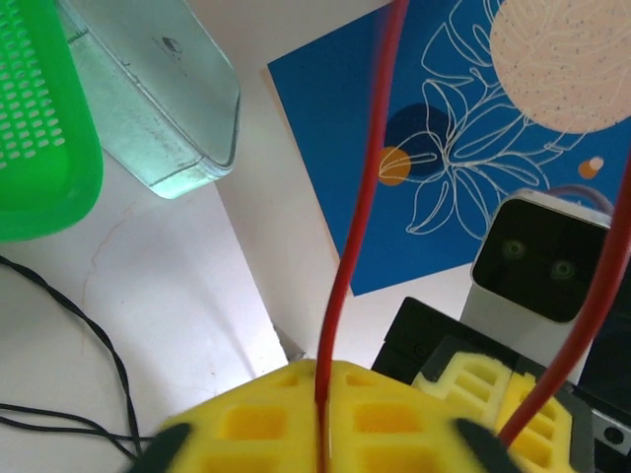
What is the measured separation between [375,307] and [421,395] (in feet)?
2.006

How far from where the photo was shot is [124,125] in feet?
1.272

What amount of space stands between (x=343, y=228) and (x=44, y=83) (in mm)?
463

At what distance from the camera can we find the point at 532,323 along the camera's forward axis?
6.06 inches

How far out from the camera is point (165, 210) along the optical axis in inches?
18.83

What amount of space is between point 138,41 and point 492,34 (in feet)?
1.539

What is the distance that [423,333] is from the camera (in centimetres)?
17.0

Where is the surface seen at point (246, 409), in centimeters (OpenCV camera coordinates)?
(-1.3, 3.3, 7.3)

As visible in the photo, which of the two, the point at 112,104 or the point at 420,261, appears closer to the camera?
the point at 112,104

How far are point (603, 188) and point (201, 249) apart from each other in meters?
0.577

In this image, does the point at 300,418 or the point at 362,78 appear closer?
the point at 300,418

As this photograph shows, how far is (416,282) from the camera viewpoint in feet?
2.116

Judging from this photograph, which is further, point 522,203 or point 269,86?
point 269,86

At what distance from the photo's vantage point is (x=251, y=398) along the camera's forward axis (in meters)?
0.073

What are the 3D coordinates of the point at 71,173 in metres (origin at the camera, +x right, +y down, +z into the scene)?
(-0.167, -0.042, 0.263)

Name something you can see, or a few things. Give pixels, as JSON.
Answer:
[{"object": "thin red cable", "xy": [360, 197]}]

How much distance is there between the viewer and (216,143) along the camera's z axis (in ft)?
1.520

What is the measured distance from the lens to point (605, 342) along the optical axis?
0.651 ft
